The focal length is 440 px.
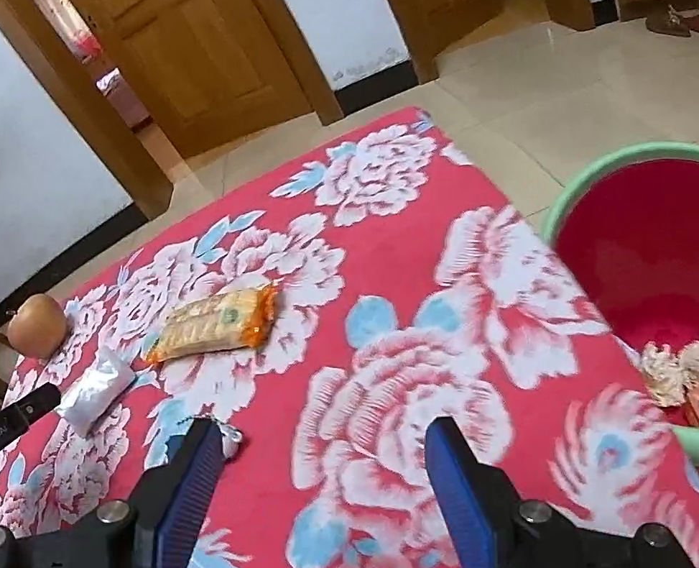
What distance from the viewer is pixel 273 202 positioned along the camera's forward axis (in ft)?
1.305

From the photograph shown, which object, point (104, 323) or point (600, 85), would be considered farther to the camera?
point (600, 85)

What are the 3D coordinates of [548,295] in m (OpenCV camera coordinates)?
(0.108, 0.005, 0.223)

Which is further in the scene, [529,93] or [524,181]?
[529,93]

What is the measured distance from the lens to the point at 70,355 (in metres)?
0.379

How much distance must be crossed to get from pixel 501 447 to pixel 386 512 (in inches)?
2.33

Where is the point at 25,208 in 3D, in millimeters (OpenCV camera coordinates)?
(-1489, -380, 1625)

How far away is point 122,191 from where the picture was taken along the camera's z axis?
5.707 feet

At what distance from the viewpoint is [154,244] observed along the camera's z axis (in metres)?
0.447

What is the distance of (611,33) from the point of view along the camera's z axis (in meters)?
1.532

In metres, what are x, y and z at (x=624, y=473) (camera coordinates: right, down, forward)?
(0.118, 0.077, 0.148)

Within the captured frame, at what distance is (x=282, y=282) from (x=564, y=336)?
0.193 metres

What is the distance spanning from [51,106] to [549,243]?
1861mm

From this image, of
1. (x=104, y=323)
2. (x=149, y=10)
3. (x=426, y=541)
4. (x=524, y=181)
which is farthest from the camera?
(x=149, y=10)

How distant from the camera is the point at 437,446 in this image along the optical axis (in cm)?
10.7

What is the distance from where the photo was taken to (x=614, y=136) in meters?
1.092

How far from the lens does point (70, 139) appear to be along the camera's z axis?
4.930 ft

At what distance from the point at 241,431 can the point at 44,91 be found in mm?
1805

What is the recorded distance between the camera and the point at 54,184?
1609 millimetres

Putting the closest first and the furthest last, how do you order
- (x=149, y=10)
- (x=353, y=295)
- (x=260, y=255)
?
(x=353, y=295) → (x=260, y=255) → (x=149, y=10)

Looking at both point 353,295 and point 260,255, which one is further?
point 260,255

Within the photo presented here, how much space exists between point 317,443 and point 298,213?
207 mm

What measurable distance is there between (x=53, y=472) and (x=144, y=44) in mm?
2014
